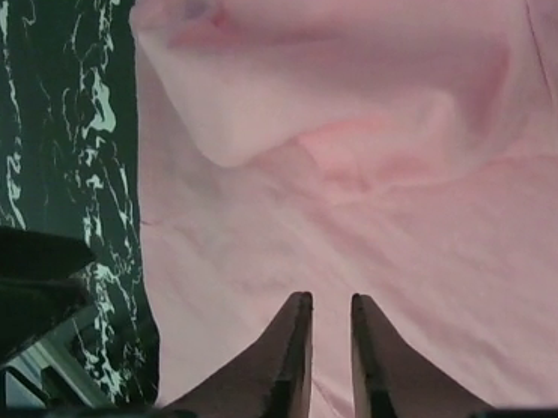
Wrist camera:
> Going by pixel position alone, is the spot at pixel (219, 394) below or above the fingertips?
below
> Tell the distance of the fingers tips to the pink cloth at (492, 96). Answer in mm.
96 millimeters
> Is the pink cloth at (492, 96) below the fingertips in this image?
no
